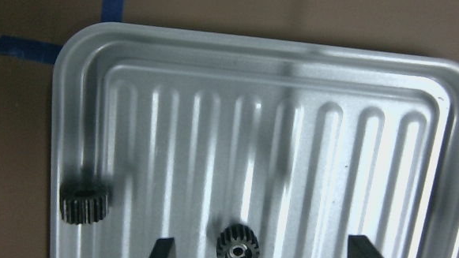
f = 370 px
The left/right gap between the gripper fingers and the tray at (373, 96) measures 57 mm to the right.
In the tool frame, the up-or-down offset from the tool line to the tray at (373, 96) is 66 mm up.
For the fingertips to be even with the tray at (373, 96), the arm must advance 27 mm.
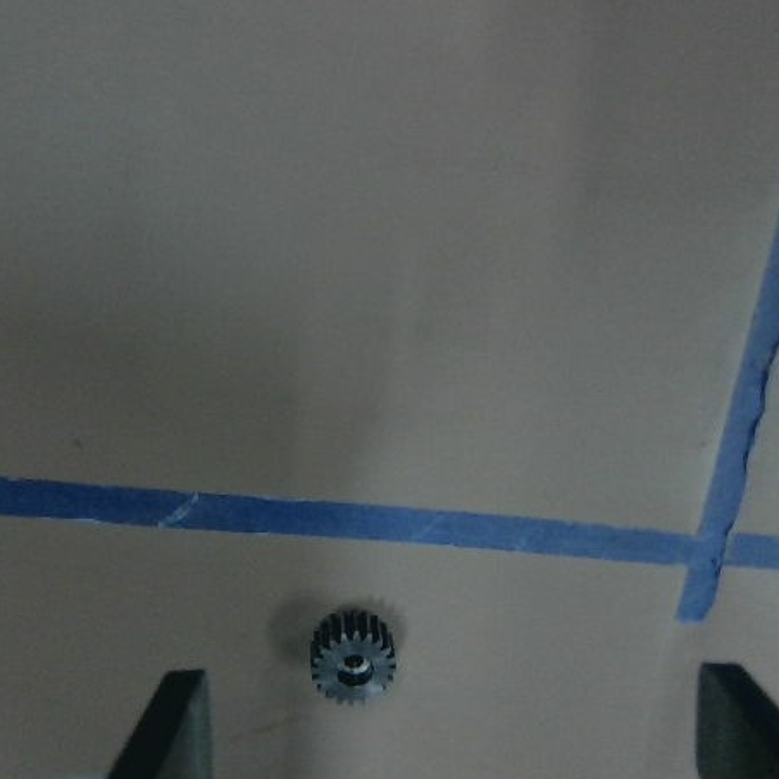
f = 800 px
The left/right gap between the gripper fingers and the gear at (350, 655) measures 22 mm to the left.
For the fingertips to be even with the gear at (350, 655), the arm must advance 42 mm.
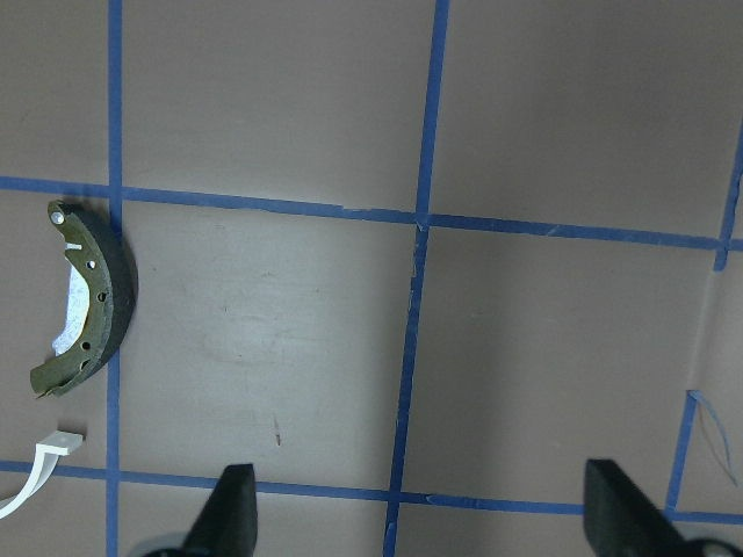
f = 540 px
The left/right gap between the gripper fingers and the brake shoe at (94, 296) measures 229 mm to the left.
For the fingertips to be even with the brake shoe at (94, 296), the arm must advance 254 mm.
